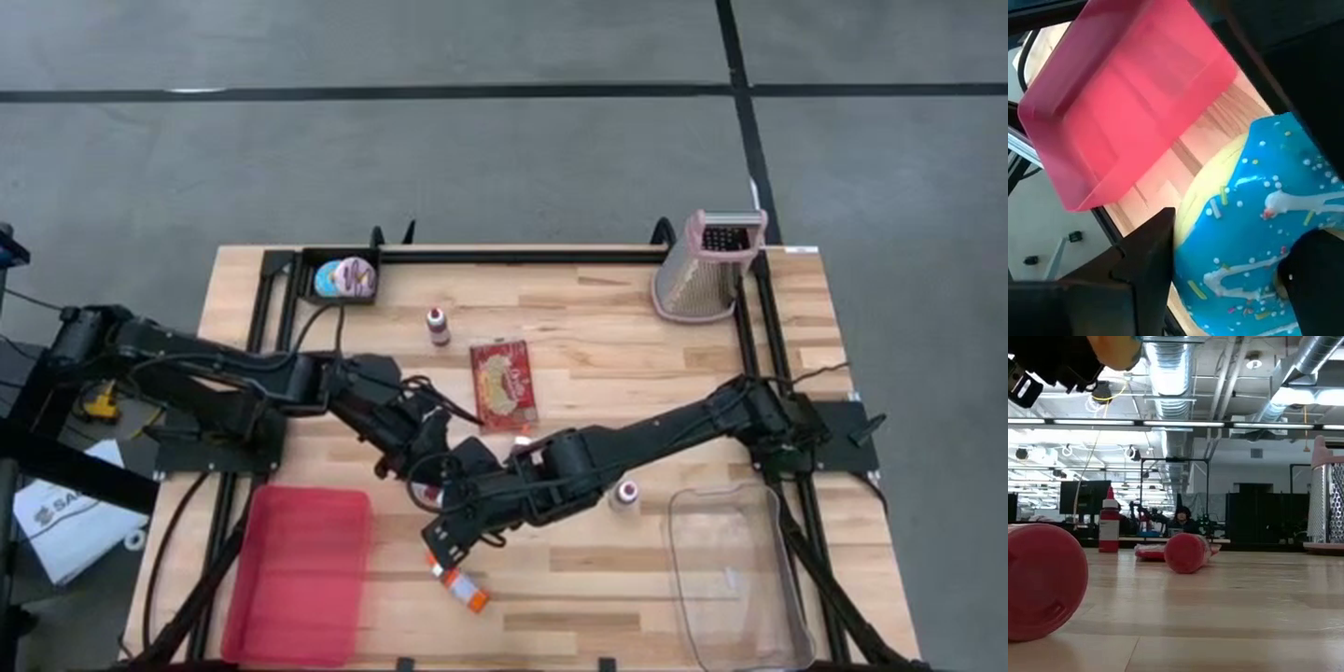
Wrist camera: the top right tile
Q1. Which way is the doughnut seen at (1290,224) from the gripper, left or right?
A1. right

